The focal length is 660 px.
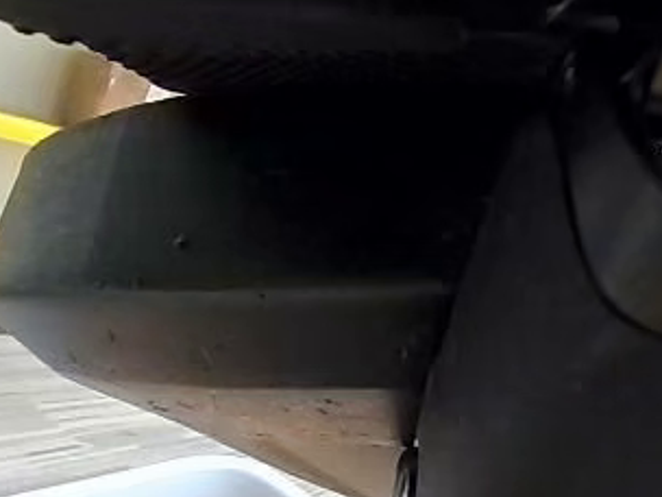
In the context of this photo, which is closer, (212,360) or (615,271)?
(615,271)

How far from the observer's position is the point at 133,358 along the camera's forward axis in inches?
4.33

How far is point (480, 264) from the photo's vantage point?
7.3 cm

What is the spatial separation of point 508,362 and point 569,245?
0.052ft

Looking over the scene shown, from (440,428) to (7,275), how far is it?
3.17 inches

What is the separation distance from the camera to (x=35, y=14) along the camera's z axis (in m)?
0.062

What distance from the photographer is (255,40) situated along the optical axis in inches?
2.48

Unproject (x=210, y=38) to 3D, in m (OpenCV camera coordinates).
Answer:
(-0.011, -0.020, 0.063)

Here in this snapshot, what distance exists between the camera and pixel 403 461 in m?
0.101

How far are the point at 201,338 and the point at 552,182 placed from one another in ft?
0.189

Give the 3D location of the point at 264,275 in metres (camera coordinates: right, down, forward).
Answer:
(-0.009, 0.004, 0.090)

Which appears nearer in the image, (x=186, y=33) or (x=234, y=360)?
(x=186, y=33)

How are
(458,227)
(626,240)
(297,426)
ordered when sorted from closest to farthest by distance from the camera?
1. (626,240)
2. (458,227)
3. (297,426)

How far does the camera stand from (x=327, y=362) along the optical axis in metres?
0.092

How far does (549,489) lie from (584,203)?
34 mm

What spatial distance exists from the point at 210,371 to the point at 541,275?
5.7cm

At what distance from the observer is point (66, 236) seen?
0.373ft

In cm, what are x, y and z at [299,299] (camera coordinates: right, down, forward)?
(-0.4, 0.7, 8.7)

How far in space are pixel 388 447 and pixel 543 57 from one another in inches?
2.67

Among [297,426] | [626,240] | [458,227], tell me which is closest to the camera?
[626,240]

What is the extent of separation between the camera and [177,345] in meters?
0.102

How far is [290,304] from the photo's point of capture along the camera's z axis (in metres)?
0.088

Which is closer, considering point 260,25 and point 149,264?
point 260,25
